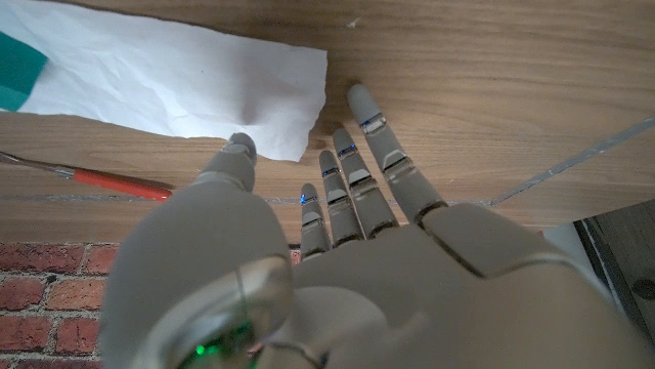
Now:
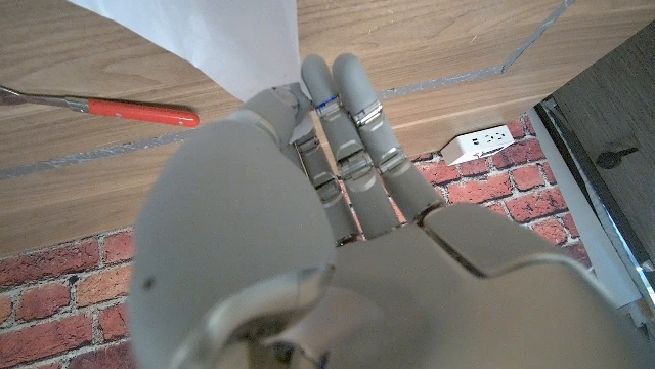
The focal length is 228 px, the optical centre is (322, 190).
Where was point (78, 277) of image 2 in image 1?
[56, 278]
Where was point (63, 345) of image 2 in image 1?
[19, 344]
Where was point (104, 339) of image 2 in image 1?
[55, 351]
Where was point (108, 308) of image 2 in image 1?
[70, 318]
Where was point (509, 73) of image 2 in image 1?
[500, 206]
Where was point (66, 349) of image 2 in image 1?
[20, 348]
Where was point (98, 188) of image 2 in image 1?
[89, 216]
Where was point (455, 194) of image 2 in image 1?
hidden
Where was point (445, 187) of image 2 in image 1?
hidden
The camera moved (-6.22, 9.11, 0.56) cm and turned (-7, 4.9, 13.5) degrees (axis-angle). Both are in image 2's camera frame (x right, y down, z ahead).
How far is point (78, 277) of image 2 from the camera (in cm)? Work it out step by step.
Match in image 1: (56, 278)
Lens distortion: small, but non-square pixels can throw off triangulation
Estimated depth ≈ 47.3 cm
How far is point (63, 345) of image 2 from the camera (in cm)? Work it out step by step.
Match in image 1: (19, 344)
Lens distortion: small, but non-square pixels can throw off triangulation
Estimated depth ≈ 44.3 cm
